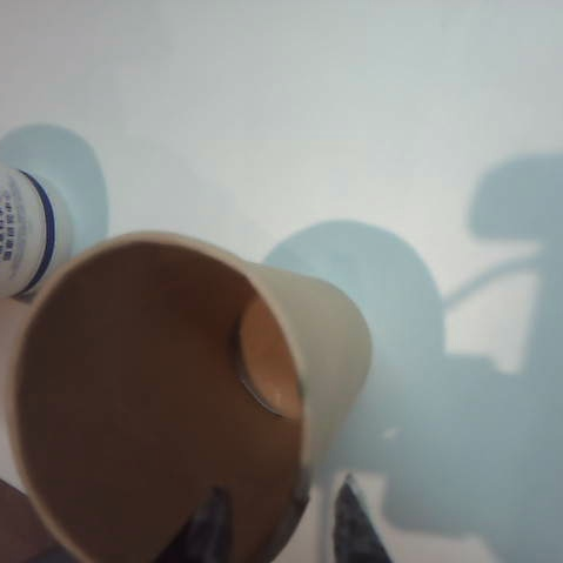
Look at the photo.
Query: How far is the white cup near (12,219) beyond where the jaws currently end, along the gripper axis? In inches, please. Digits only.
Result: 4.4
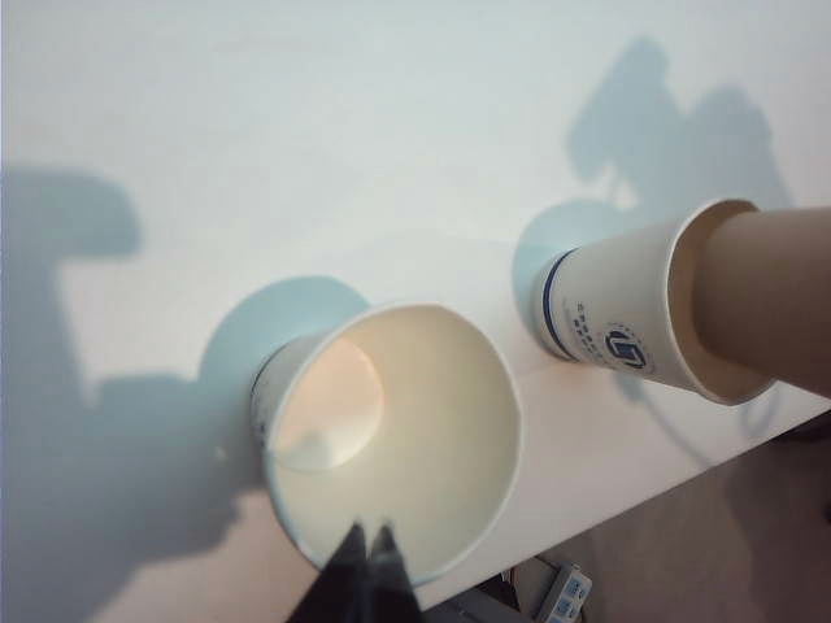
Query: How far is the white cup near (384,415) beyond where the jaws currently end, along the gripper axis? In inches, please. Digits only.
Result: 5.0
